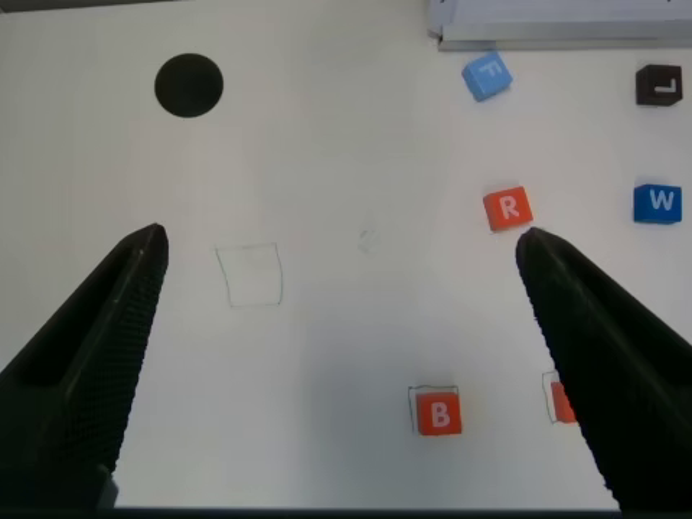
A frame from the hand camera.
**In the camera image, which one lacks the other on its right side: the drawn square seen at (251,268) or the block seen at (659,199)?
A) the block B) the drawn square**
A)

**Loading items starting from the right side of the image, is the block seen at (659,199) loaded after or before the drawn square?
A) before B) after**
A)

